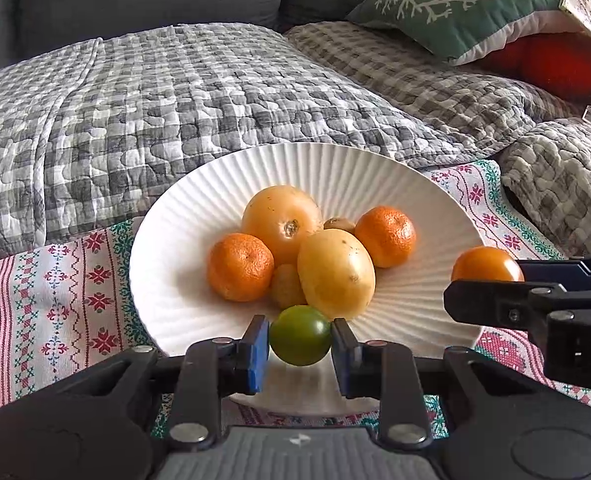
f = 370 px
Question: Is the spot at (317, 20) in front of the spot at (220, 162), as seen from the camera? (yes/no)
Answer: No.

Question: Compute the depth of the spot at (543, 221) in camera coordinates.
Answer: Approximately 28.6 centimeters.

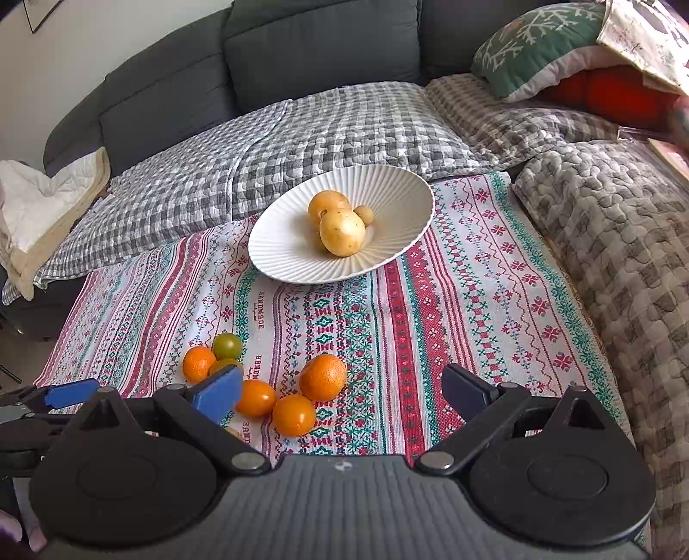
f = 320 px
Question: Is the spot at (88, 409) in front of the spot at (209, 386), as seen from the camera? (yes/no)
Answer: Yes.

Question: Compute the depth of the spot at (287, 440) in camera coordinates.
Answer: Approximately 22.7 centimeters.

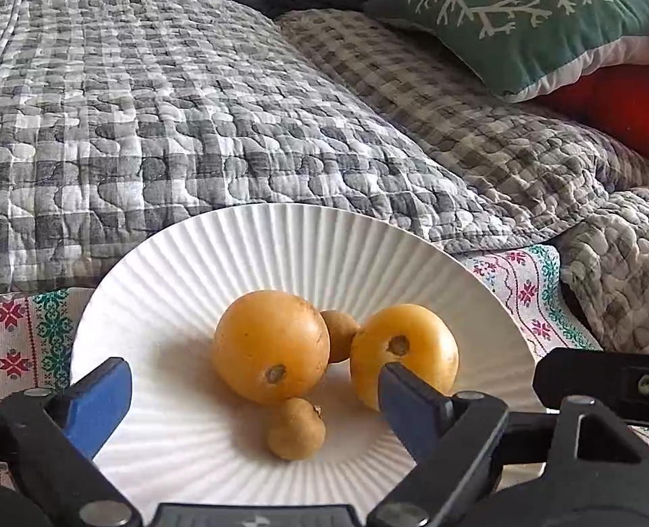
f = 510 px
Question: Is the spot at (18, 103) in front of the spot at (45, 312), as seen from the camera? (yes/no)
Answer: No.

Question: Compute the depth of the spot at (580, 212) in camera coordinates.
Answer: Approximately 35.3 centimeters.

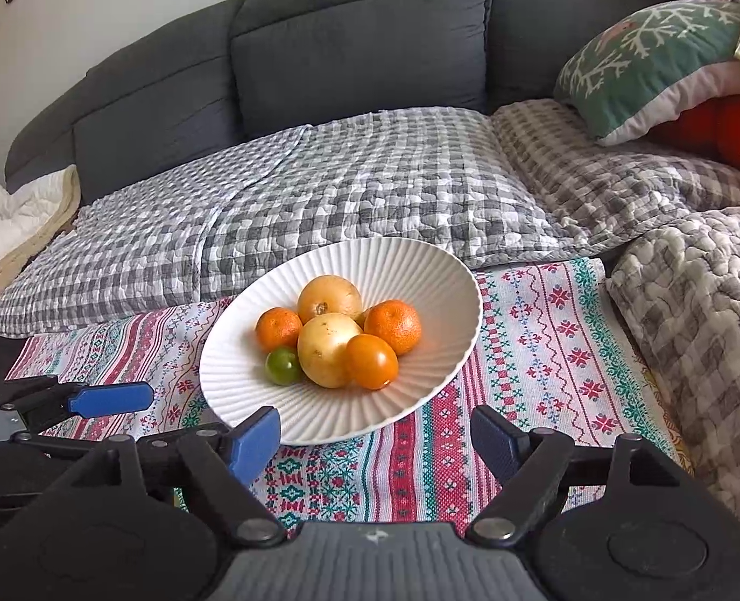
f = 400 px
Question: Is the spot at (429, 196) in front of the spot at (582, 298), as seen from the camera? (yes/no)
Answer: No.

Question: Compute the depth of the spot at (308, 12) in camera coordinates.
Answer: Approximately 68.8 centimeters.

